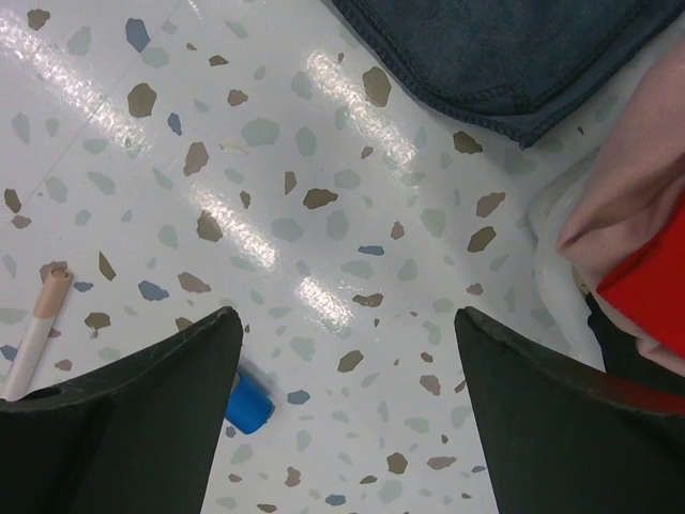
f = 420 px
Which has the larger distance to the camera, point [178, 73] or the blue cap at [248, 405]?
The blue cap at [248, 405].
Is point [26, 202] or point [192, 406] the nearer one?
Point [192, 406].
Can you tell how far point [501, 473] is from the camera? (Unit: inches)
4.2 inches.
Next: point [408, 486] or point [460, 89], which is closer to the camera?
Point [460, 89].
I want to know how far point [20, 136] is from the camera. (Unit: inches)
9.1 inches.
